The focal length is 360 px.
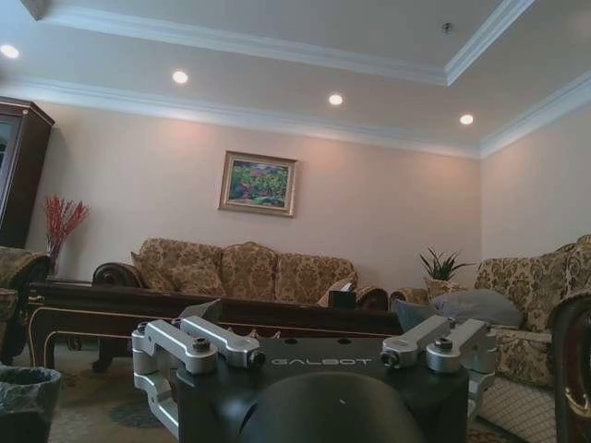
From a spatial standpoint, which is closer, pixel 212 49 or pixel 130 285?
pixel 130 285

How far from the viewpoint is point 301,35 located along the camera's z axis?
2.94 m

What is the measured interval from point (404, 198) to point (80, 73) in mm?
3586

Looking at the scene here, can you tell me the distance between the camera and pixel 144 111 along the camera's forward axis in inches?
151.22

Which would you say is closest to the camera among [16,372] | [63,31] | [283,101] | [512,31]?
[16,372]

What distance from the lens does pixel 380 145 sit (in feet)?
13.56

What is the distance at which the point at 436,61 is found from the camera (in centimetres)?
309.9

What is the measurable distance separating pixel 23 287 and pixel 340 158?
307.5 cm

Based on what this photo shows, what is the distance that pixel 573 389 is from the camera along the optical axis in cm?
125.4

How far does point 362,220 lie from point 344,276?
78.2cm

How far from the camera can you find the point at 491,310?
7.035 feet

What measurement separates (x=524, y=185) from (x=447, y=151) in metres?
0.96

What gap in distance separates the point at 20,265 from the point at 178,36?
2085 millimetres

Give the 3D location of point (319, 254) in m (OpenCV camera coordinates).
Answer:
(0.304, 0.313, 3.802)

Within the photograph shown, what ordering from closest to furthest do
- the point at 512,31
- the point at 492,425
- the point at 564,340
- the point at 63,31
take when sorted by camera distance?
1. the point at 564,340
2. the point at 492,425
3. the point at 512,31
4. the point at 63,31

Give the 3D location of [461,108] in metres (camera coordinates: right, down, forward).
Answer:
(1.696, -1.158, 3.578)

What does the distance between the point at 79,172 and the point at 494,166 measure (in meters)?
4.43

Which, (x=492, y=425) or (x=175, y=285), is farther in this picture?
(x=175, y=285)

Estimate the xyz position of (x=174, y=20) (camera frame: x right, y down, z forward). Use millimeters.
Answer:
(-932, -1642, 2886)

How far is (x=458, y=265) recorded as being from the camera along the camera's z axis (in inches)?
146.58

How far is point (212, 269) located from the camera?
3252 millimetres

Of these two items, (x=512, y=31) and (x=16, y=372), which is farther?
(x=512, y=31)

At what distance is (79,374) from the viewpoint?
2028mm
